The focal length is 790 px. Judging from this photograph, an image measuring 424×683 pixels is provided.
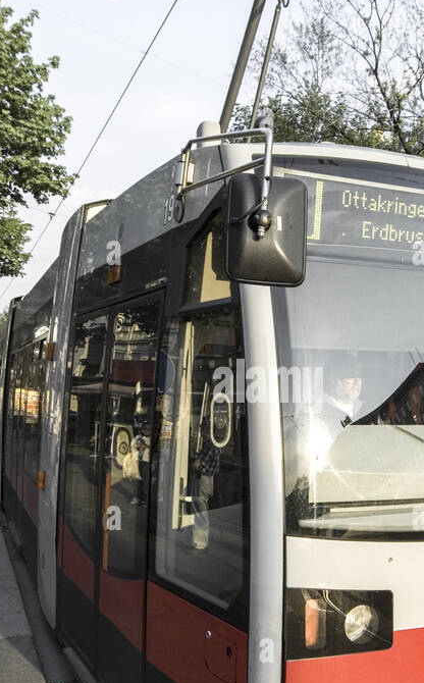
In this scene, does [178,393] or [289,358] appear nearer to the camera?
[289,358]

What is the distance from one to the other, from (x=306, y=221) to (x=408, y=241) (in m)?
0.64

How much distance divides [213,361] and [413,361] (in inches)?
30.0

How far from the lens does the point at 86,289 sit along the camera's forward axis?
5.18 metres

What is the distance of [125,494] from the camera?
391 centimetres

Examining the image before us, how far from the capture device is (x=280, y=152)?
3.07 meters

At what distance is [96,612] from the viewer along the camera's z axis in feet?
14.3

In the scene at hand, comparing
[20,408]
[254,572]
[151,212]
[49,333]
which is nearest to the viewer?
[254,572]

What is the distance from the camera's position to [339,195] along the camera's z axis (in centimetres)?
304

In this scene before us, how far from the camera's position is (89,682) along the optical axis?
4512 mm

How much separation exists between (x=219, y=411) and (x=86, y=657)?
2.54 m

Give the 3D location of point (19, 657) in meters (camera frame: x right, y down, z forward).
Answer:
(-1.34, 2.20, 5.40)

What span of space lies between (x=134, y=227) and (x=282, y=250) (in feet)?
6.04

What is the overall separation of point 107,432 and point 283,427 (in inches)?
74.1

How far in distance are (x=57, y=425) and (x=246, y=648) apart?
3272mm

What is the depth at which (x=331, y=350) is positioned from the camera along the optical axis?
284 centimetres

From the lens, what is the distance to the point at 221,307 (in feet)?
9.80

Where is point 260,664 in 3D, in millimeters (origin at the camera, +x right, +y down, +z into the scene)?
(158, 1067, 2510)

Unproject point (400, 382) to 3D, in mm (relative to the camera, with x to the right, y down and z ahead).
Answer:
(708, 156, 2931)

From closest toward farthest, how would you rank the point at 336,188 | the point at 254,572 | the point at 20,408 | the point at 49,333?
1. the point at 254,572
2. the point at 336,188
3. the point at 49,333
4. the point at 20,408

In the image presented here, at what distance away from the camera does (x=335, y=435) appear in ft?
9.01

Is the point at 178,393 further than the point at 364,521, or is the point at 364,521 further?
the point at 178,393
